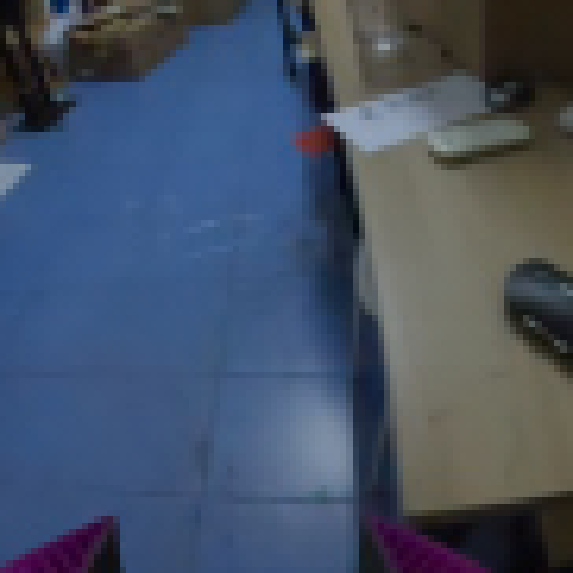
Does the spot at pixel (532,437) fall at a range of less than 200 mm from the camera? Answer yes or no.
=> No
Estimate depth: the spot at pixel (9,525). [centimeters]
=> 98.6 cm
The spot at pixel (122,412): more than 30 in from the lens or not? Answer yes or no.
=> Yes
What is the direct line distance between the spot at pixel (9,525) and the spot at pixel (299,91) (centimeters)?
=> 187.7 cm
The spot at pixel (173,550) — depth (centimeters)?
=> 94.4 cm
